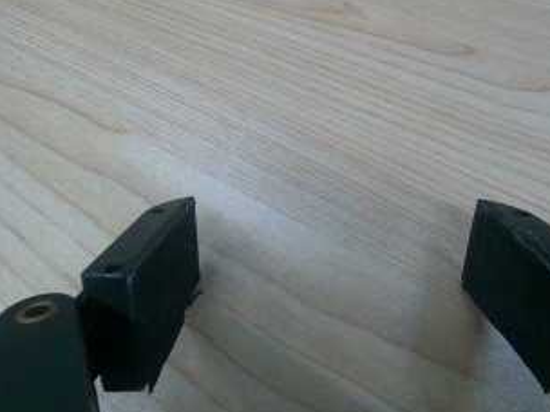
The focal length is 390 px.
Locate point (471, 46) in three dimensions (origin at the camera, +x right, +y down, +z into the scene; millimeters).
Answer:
(74, -61, 145)

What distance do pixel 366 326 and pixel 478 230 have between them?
0.036m

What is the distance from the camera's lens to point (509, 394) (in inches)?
3.52

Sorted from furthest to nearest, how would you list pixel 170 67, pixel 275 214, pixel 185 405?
pixel 170 67 → pixel 275 214 → pixel 185 405

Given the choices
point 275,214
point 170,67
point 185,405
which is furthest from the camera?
point 170,67

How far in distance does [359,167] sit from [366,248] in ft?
0.089

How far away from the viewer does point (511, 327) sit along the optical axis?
0.075 meters

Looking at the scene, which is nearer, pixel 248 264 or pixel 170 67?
pixel 248 264

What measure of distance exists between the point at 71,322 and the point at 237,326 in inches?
1.91

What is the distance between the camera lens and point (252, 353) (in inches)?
3.84

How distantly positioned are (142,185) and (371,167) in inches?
2.80

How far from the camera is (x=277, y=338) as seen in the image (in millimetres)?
99

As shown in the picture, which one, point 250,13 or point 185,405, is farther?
point 250,13

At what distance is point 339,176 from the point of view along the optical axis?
12.0 cm

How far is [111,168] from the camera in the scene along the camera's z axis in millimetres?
126

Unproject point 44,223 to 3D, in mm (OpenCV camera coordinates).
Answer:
(-68, 5, 118)

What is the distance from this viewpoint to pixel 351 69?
0.464 ft

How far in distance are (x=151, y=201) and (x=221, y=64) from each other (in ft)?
0.196

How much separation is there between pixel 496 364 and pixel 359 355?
3.3cm

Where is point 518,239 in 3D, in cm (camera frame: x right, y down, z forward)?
(4.6, 0.6, 7.3)

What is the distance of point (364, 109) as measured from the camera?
0.434ft

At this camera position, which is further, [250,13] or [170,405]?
[250,13]

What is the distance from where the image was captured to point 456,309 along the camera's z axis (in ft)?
0.326
